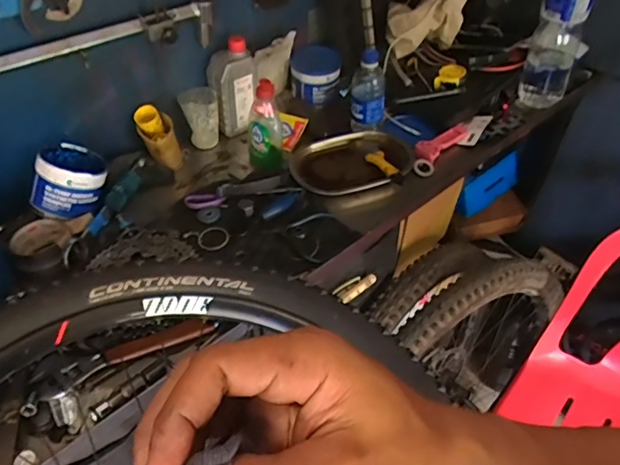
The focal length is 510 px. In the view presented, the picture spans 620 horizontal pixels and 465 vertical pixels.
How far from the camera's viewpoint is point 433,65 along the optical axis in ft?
3.637

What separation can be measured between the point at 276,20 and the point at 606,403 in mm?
1042

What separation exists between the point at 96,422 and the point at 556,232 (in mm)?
1243

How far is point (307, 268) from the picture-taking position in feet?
2.591

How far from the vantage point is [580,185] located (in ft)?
4.238

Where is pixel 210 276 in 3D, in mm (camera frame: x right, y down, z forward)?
(-128, 57, 657)

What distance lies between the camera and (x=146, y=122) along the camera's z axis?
88.2 cm

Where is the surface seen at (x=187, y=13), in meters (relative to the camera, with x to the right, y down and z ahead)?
(-0.199, -0.358, 0.839)

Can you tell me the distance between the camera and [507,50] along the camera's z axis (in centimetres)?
107.6

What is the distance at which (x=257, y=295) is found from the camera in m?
0.662

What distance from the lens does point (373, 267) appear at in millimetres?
1017

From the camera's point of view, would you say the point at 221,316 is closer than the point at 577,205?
Yes

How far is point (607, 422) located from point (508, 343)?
0.324 metres

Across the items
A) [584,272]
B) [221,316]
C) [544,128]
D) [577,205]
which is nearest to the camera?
[221,316]

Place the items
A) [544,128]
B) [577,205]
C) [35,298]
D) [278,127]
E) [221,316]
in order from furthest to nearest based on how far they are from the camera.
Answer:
1. [577,205]
2. [544,128]
3. [278,127]
4. [221,316]
5. [35,298]

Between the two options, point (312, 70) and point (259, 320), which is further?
point (312, 70)

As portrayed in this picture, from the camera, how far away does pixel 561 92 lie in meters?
1.106

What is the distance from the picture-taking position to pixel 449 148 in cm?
98.5

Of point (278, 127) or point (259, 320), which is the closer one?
point (259, 320)

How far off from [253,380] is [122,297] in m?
0.473

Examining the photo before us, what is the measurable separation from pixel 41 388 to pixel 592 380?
41.39 inches

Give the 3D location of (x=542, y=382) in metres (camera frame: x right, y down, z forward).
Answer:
(0.503, 0.324, 1.113)

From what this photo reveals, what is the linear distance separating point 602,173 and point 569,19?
1.446 feet
